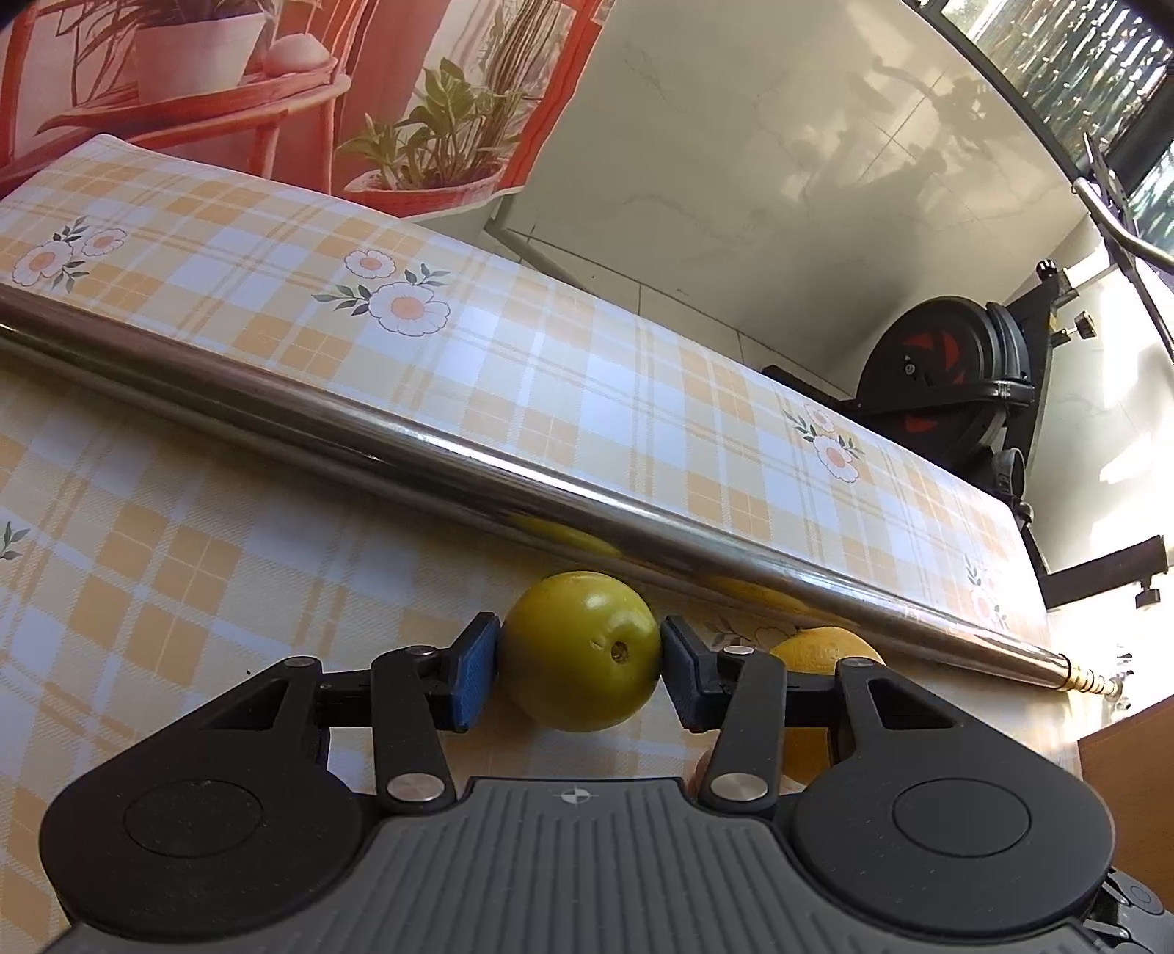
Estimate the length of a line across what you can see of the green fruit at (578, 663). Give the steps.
Real size: about 4.2 cm
Edges: (578, 571), (578, 731)
Apparent size = 731 - 571 = 160 px
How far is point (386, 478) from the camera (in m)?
0.17
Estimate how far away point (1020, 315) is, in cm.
81.3
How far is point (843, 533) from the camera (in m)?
0.29
